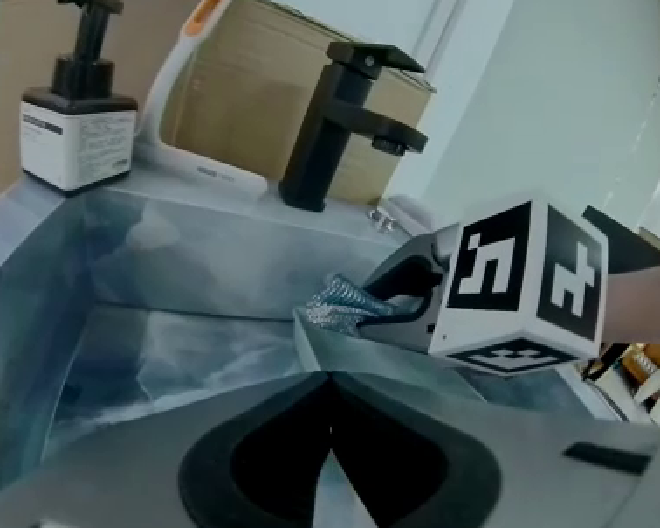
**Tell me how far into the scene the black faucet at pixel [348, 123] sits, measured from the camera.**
18.0 centimetres

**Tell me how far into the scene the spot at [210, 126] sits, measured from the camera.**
28.0 centimetres

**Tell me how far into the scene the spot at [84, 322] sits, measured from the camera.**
19.5 centimetres

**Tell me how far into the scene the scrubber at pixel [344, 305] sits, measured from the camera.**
25.1 centimetres

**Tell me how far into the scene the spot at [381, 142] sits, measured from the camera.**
16.1 centimetres

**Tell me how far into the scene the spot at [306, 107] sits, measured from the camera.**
30.0 centimetres

